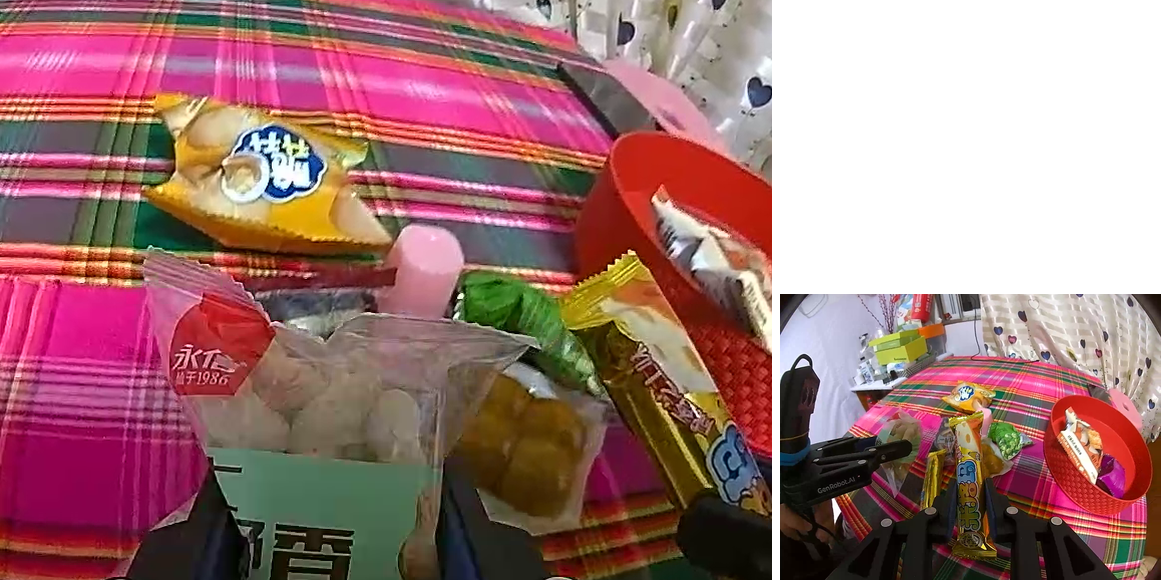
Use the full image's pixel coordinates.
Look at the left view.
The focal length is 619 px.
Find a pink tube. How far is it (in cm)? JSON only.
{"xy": [426, 264], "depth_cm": 22.5}
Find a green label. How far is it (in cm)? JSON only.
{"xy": [335, 541], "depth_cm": 9.8}
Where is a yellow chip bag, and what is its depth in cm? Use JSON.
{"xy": [266, 173], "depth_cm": 24.0}
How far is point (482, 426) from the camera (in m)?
0.207
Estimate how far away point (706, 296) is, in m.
0.225
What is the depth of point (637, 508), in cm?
21.3
